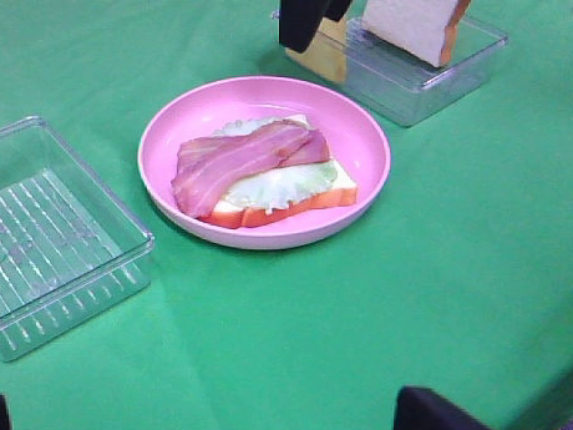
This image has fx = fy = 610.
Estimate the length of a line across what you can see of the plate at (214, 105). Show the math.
True size ~ 20.5 cm
Edge pixels: (138, 162), (389, 162)
Size in the image = 389 - 138 = 251 px
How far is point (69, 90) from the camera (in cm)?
63.8
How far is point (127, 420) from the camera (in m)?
0.392
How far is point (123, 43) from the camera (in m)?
0.699
